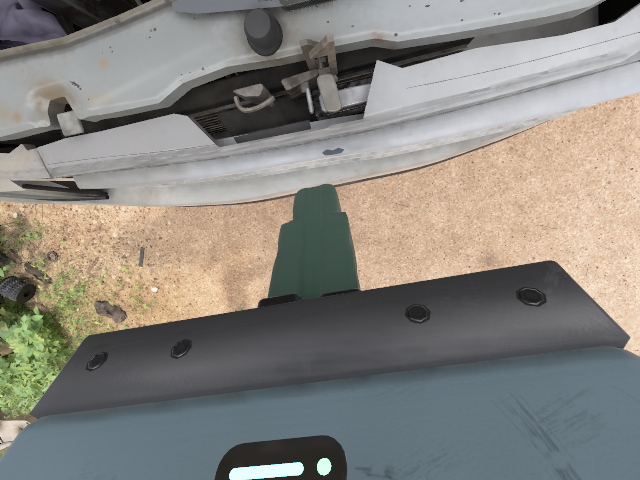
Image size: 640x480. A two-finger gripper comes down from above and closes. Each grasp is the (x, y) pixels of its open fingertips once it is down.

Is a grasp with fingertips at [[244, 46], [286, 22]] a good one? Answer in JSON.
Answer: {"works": true}

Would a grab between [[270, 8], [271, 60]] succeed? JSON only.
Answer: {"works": true}

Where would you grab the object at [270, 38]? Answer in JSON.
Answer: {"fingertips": [[241, 54], [288, 14]]}

